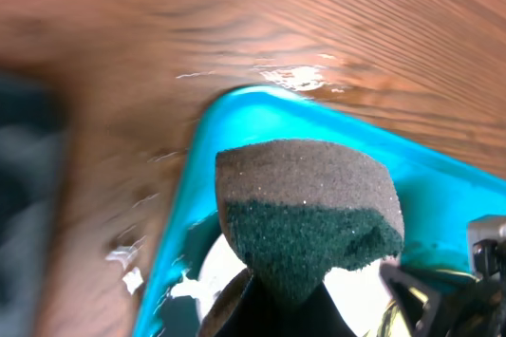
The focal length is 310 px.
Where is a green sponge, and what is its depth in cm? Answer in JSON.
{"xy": [309, 214], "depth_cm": 7.2}
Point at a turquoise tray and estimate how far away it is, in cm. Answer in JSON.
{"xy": [449, 193], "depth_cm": 33.3}
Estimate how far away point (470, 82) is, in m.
0.310
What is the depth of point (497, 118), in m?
0.331
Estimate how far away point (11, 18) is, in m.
0.199
